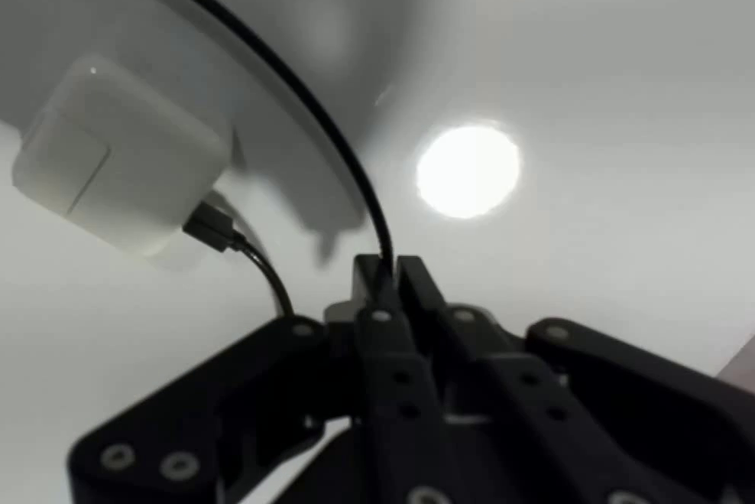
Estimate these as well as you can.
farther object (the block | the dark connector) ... dark connector
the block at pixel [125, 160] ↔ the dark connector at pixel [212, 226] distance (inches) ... 1.6
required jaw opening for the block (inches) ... 1.7
